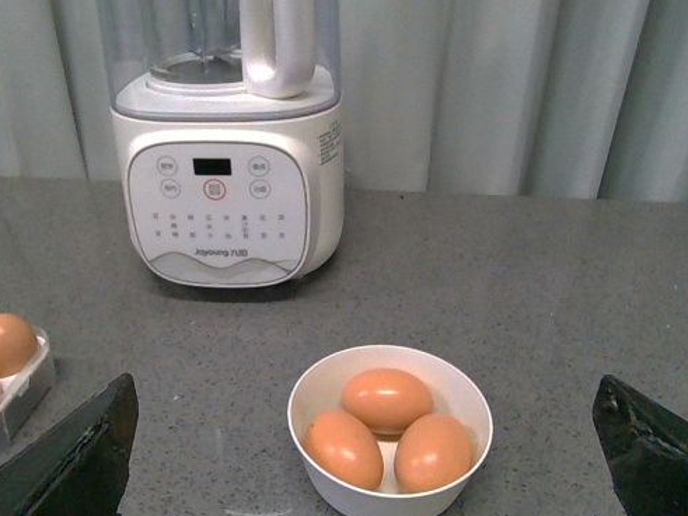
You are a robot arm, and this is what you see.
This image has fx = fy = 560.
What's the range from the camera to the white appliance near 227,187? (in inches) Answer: 17.2 in
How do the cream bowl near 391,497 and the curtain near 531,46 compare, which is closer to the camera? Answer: The cream bowl
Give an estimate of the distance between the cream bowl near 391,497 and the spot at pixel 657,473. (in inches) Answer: 8.7 in
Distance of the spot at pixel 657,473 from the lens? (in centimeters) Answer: 8.6 cm
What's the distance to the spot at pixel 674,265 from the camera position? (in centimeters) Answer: 57.7 cm
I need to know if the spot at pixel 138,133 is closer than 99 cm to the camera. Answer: Yep
